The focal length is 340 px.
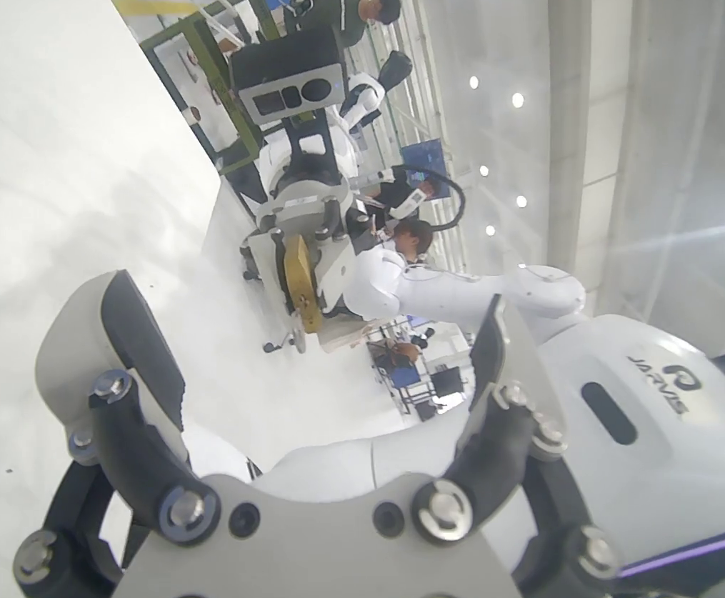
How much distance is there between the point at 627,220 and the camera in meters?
4.511

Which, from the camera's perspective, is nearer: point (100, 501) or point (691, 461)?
point (100, 501)

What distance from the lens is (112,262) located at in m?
0.298

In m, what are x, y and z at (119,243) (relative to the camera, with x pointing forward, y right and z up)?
(0.314, -0.243, 0.054)

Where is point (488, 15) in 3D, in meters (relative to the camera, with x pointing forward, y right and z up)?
(4.097, 1.614, 3.561)

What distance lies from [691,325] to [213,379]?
5.408m

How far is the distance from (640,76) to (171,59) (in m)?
4.471

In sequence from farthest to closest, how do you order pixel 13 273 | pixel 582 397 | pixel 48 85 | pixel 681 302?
pixel 681 302
pixel 582 397
pixel 48 85
pixel 13 273

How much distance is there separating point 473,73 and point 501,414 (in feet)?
19.316

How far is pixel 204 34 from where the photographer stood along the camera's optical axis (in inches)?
54.51

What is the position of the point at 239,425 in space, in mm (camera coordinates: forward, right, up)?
(1544, -563, -582)

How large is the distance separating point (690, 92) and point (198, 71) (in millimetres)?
4408

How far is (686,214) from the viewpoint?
374.8cm

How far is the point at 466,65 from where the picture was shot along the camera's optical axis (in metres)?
4.741

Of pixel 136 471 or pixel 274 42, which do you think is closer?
pixel 136 471

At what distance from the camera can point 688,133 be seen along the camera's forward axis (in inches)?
130.62

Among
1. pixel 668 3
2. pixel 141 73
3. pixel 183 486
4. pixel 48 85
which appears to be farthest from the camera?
pixel 668 3

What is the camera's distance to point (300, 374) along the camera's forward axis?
257.2 cm

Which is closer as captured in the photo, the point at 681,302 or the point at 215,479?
the point at 215,479

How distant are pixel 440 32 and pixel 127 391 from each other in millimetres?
6033

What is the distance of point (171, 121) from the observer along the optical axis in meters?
0.503

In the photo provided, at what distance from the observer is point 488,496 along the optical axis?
0.226ft

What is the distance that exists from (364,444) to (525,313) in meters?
0.331
